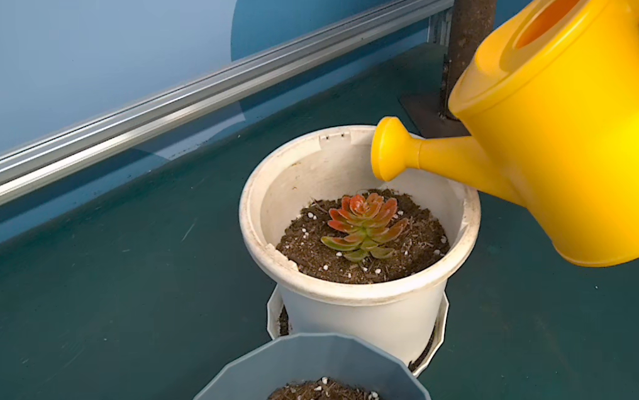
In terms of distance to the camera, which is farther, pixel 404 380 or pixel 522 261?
pixel 522 261

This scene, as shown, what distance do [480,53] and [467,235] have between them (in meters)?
0.102

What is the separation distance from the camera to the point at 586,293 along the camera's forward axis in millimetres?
376

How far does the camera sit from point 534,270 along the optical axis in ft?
1.321

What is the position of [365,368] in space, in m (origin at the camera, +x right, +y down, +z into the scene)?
(0.029, 0.095, 0.244)

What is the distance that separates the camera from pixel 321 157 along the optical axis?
34.8 cm

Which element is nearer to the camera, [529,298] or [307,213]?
[307,213]

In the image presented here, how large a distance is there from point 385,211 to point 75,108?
0.376 meters

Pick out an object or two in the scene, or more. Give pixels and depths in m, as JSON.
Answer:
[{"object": "yellow watering can", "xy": [595, 130], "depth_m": 0.180}, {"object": "succulent", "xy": [363, 227], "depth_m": 0.315}, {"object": "white pot", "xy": [360, 313], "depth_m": 0.253}]

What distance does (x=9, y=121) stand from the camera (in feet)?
1.601

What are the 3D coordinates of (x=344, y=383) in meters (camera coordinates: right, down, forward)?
(0.017, 0.109, 0.258)

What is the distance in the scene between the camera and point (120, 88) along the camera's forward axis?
53.6 cm

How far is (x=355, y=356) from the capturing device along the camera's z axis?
244 millimetres

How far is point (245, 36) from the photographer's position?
59.7 centimetres

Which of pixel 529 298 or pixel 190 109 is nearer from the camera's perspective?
pixel 529 298

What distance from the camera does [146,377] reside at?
372mm

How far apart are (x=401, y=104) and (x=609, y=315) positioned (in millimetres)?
390

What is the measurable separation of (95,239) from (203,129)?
0.180m
